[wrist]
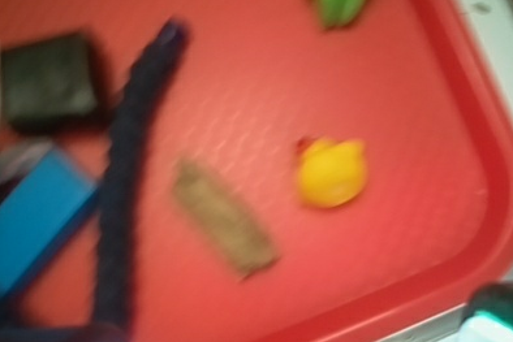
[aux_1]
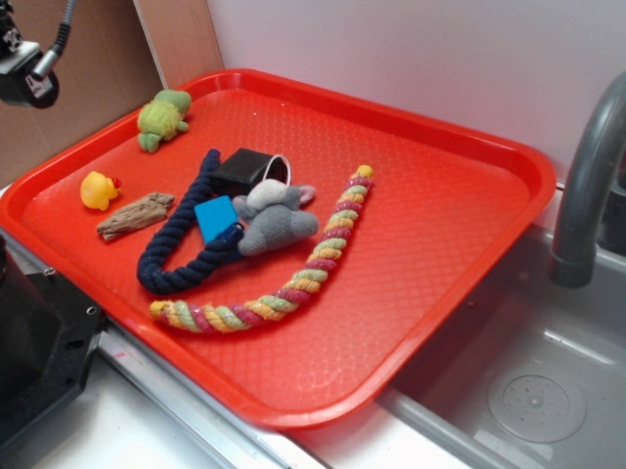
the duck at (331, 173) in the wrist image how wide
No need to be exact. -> Maybe 36mm.
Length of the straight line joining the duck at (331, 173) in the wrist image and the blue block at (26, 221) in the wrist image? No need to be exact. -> Approximately 146mm.
